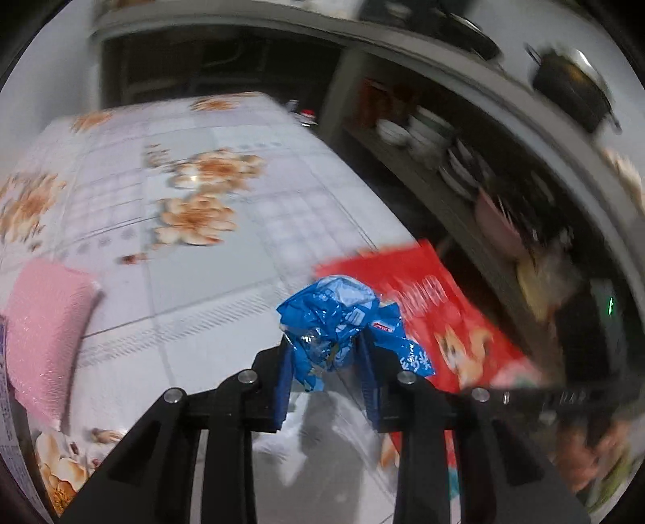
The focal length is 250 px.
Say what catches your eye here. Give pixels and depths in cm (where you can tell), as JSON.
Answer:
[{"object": "pink packet", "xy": [44, 330]}, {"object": "floral plastic cloth", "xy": [193, 193], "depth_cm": 21.3}, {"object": "red bag", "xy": [427, 298], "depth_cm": 18.8}, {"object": "crumpled blue wrapper", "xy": [336, 322], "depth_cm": 10.9}, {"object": "dark pot", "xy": [572, 88]}]

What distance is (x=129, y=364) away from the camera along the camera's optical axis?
111 millimetres

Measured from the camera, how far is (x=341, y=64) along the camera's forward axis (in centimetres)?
73.1

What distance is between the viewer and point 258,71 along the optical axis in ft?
3.028

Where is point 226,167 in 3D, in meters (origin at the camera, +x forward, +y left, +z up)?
(0.253, 0.111, 0.120)

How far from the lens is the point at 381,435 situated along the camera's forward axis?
13.5 centimetres

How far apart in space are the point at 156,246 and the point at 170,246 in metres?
0.013

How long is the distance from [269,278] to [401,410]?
14.1cm

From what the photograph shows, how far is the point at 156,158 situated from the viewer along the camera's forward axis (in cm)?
23.1

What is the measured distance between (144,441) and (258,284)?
0.463ft

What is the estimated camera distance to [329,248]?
22.2cm

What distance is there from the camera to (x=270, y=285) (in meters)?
0.181

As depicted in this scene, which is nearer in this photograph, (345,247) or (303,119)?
(345,247)

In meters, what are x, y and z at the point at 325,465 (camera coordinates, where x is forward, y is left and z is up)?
(0.115, -0.002, -0.116)

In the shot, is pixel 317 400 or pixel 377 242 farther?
pixel 377 242

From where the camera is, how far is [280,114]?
407 mm

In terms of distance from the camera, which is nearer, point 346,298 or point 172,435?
point 172,435

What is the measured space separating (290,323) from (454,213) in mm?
666
